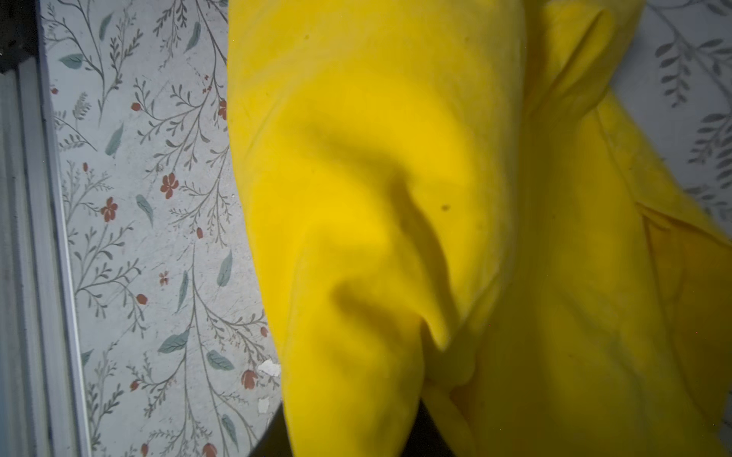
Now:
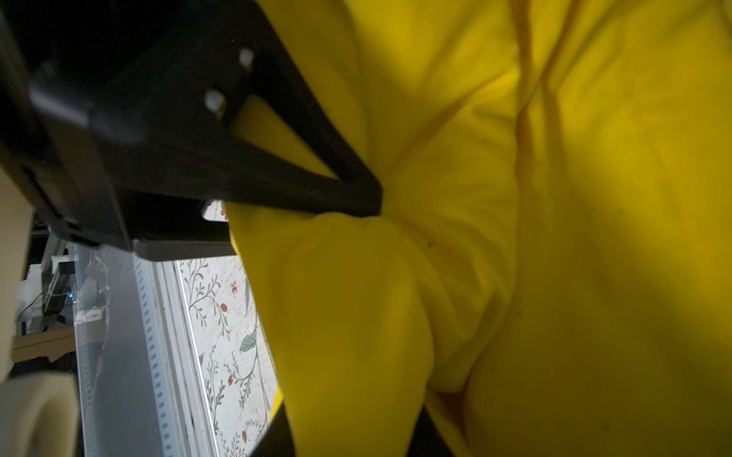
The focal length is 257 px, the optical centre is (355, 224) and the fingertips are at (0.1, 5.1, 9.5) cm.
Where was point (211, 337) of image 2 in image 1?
[111, 332]
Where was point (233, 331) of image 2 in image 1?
[151, 328]
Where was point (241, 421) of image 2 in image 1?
[142, 433]
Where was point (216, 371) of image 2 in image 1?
[112, 374]
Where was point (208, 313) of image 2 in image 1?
[112, 302]
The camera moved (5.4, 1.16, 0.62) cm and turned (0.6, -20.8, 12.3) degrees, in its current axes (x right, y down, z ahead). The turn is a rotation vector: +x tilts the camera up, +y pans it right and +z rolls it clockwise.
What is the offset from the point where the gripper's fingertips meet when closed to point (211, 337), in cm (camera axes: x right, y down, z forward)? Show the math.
In image 1: (111, 332)
Lens distortion: small
Corrected for the turn = (111, 332) rotated by (-0.6, 20.8, -12.3) degrees = (267, 344)
Disparity in x = 267 - 211 = 56 px
Pixels from centre = 267 - 355 = -88 px
Depth = (focal length * move right - pixels from centre * move ahead) / disparity = (257 * 5.4 - (-88) * 0.62) / 56 = (1387.8 - (-54.56)) / 56 = 1442.36 / 56 = 25.8 cm
Right of the camera ≈ -14.5 cm
Down from the camera ≈ 10.6 cm
Offset = (right, down, depth) - fingertips = (-14.5, 10.6, 25.8) - (0.1, 5.1, 9.5) = (-14.6, 5.5, 16.3) cm
Is that point where the fingertips would close? no
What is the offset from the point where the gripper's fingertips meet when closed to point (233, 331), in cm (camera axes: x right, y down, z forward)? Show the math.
In image 1: (151, 328)
Lens distortion: small
Corrected for the turn = (151, 328) rotated by (-0.6, 20.8, -12.3) degrees = (293, 339)
Disparity in x = 293 - 233 = 60 px
Pixels from centre = 293 - 355 = -62 px
Depth = (focal length * move right - pixels from centre * move ahead) / disparity = (257 * 5.4 - (-62) * 0.62) / 60 = (1387.8 - (-38.44)) / 60 = 1426.24 / 60 = 23.8 cm
Right of the camera ≈ -11.3 cm
Down from the camera ≈ 9.3 cm
Offset = (right, down, depth) - fingertips = (-11.3, 9.3, 23.8) - (0.1, 5.1, 9.5) = (-11.4, 4.2, 14.3) cm
Is that point where the fingertips would close? no
